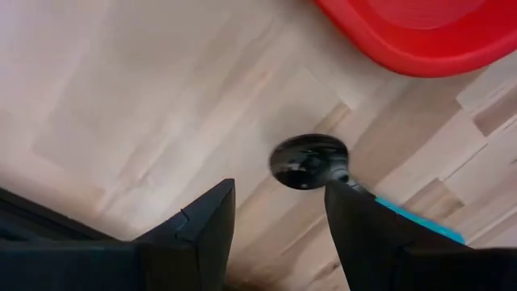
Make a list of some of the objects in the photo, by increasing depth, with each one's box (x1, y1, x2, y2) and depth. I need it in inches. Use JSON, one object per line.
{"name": "red plastic bowl", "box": [316, 0, 517, 77], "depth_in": 5.4}
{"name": "black spoon", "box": [269, 134, 367, 192], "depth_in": 6.2}

